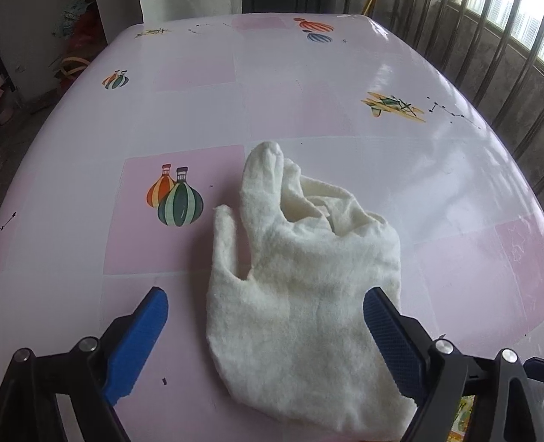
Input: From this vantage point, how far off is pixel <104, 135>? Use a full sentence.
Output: Measured from the camera, pixel <104, 135> is 0.196 meters away.
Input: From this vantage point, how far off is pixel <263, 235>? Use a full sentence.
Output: Measured from the camera, pixel <263, 235> is 0.126 meters away.
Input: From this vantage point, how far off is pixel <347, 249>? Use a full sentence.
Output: Measured from the camera, pixel <347, 249> is 0.122 meters away.
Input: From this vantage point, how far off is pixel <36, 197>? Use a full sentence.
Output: Measured from the camera, pixel <36, 197> is 0.157 meters away.
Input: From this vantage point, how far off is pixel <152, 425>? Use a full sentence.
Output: Measured from the camera, pixel <152, 425> is 0.093 meters away.
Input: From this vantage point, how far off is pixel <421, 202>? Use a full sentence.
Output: Measured from the camera, pixel <421, 202> is 0.172 meters away.
